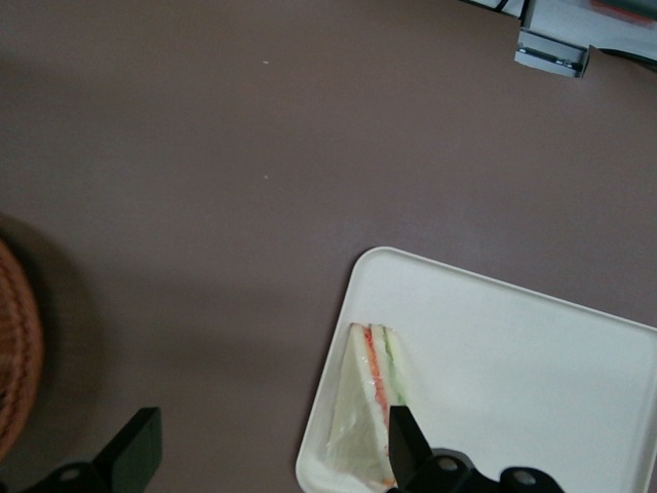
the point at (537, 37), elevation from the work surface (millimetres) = 0
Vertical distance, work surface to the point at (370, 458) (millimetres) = 45
